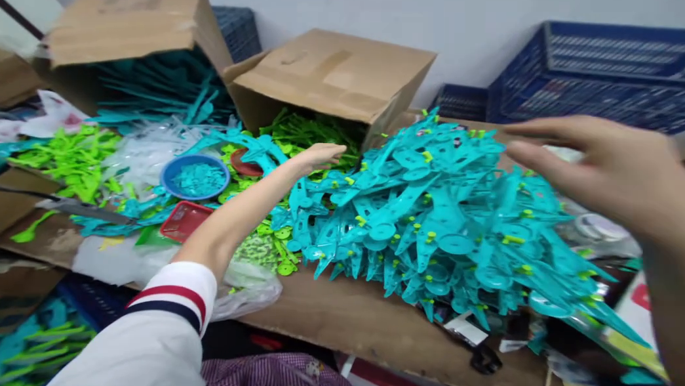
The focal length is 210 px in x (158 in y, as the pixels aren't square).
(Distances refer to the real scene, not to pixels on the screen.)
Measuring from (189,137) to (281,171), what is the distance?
63.9 centimetres

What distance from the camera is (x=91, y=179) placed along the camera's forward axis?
62.0 centimetres

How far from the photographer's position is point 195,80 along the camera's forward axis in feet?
2.626

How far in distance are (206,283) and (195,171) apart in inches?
22.89

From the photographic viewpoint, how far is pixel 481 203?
481 mm

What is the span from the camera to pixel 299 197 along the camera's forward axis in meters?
0.611

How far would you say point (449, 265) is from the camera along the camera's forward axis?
1.440ft

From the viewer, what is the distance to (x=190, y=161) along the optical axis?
2.000 ft

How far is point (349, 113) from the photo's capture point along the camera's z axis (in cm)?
49.5

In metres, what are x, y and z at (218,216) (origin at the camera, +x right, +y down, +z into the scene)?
(-0.169, 0.042, 0.255)

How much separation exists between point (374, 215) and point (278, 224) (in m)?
0.317

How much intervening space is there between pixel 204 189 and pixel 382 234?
23.08 inches

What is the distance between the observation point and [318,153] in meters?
0.379

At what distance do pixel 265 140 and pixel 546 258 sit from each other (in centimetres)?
77.9

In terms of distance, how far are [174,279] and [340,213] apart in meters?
0.404

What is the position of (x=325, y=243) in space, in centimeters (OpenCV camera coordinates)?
(-4.4, 16.5, 49.8)

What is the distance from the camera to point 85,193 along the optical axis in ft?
1.967

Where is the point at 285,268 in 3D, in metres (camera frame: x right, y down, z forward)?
(-0.168, 0.297, 0.569)
